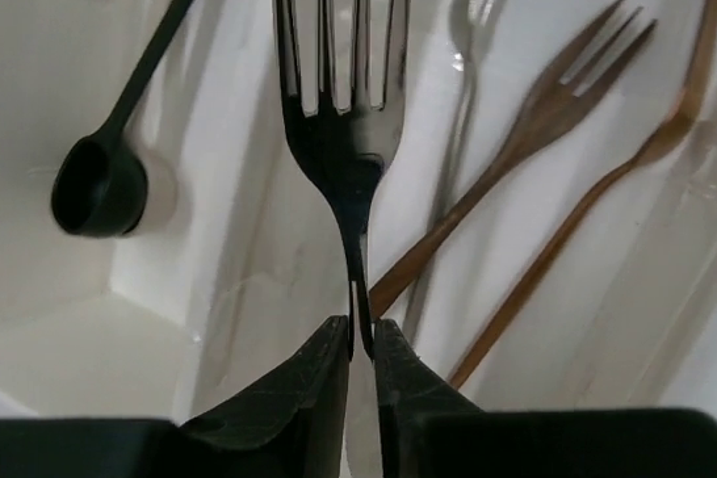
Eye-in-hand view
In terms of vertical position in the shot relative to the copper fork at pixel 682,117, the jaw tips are further down.
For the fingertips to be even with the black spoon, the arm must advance 10.0 centimetres.
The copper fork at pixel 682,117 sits 14.5 centimetres from the gripper's fingertips.
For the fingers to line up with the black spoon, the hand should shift 12.3 centimetres to the left.
